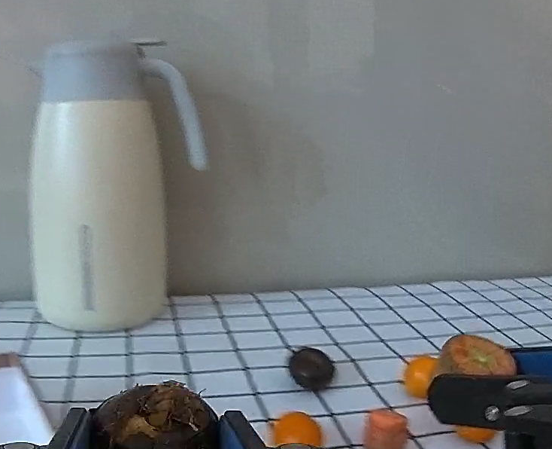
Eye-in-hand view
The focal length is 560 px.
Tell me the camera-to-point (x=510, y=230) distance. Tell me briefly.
74.4 centimetres or so.

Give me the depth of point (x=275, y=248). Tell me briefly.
Depth: 65.5 centimetres.

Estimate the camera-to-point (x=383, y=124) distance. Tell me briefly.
About 66.7 centimetres.

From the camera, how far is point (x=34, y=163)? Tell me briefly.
Roughly 48.7 centimetres from the viewpoint.

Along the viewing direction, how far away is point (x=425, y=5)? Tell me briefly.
65.8 centimetres, roughly.

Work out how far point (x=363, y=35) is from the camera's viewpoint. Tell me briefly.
Somewhere near 64.3 centimetres.

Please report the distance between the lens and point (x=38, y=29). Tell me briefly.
Its depth is about 54.5 centimetres.

